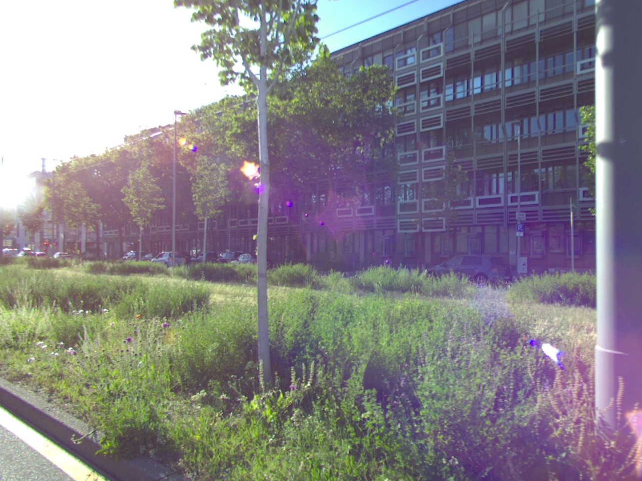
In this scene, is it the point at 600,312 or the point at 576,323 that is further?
the point at 600,312

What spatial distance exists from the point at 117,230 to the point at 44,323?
2987 inches

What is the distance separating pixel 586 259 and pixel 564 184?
16.8 ft

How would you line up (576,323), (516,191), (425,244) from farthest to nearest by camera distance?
(425,244), (516,191), (576,323)

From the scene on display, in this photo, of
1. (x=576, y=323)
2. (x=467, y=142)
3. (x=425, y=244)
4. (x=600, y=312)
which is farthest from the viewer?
(x=425, y=244)

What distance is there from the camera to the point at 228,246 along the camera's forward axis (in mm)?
67684

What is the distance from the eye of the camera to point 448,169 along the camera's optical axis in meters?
32.1

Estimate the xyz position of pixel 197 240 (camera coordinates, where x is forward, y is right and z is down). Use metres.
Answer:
(74.17, -17.95, -0.04)

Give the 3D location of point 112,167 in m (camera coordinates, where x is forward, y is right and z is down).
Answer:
(66.56, -26.88, -9.23)

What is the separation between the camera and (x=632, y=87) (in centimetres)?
242

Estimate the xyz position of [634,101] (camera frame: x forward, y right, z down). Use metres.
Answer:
(2.39, 1.57, -0.68)

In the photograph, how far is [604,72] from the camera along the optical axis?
2.62 meters

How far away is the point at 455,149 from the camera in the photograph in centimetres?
3948

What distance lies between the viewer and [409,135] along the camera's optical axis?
43137 mm

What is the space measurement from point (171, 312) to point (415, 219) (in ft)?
109

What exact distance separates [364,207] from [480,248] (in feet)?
38.0

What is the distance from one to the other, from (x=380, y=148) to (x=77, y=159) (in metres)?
53.4

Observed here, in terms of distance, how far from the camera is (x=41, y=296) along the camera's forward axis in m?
12.4

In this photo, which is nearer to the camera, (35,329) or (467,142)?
(35,329)

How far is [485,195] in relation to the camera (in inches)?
1423

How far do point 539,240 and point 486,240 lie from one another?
421cm

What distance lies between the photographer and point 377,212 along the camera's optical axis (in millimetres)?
45231

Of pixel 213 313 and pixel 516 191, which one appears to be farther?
pixel 516 191
